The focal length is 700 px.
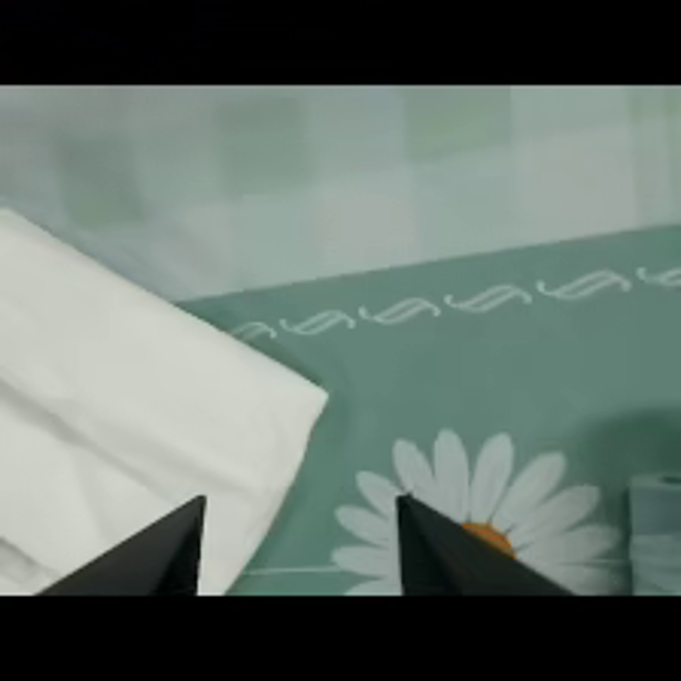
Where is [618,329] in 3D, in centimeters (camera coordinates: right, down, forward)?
(12.5, -1.9, 27.1)

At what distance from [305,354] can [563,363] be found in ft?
0.352

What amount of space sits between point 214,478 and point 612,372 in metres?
0.178

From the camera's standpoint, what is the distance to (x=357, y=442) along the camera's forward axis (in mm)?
306

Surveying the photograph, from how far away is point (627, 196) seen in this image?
0.265m

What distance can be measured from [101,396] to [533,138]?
0.225 meters

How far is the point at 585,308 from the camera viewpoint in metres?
0.273

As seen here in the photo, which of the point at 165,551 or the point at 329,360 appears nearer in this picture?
the point at 165,551

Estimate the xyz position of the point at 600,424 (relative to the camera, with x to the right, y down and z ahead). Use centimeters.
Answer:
(12.1, 1.8, 27.6)

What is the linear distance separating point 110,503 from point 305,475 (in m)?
0.103

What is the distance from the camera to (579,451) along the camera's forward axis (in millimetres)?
279

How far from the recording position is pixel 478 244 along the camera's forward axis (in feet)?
0.922

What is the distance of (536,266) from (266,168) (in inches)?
4.75

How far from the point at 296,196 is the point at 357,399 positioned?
0.302 ft

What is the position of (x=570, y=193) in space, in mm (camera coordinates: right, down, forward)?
(106, -72, 270)

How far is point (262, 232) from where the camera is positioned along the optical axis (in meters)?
0.307

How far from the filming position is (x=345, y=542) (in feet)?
1.028

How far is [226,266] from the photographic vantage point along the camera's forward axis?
0.315 metres

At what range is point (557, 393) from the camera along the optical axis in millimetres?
279

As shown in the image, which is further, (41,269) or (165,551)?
(41,269)
